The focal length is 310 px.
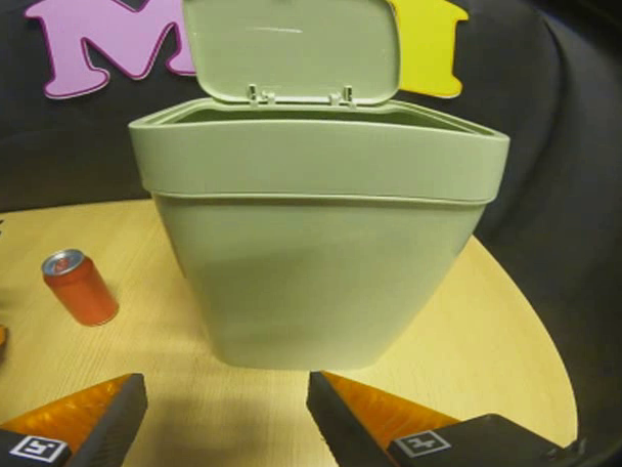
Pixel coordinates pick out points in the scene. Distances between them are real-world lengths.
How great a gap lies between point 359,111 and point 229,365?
0.339 metres

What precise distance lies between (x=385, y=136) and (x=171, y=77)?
16.80 inches

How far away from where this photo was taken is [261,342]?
253 millimetres

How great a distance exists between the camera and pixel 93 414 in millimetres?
73

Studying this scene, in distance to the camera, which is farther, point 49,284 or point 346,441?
point 49,284

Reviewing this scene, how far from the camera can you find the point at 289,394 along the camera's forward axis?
271 millimetres

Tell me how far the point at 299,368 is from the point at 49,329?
333 mm

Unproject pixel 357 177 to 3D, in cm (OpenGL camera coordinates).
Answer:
(2.5, 3.2, -15.4)

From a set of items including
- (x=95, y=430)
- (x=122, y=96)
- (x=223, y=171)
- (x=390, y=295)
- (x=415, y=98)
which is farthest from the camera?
(x=415, y=98)

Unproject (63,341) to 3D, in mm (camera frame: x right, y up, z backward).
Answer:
(-301, -147, -270)

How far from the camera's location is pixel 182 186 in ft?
0.477

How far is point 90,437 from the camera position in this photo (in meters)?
0.056

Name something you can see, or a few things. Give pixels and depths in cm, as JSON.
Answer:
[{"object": "bin", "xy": [318, 222], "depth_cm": 16.9}]

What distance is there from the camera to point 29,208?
527 mm

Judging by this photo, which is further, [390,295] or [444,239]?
[390,295]

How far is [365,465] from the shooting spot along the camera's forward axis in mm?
72

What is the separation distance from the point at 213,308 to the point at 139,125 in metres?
0.157

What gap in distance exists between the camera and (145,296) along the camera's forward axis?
0.366 meters
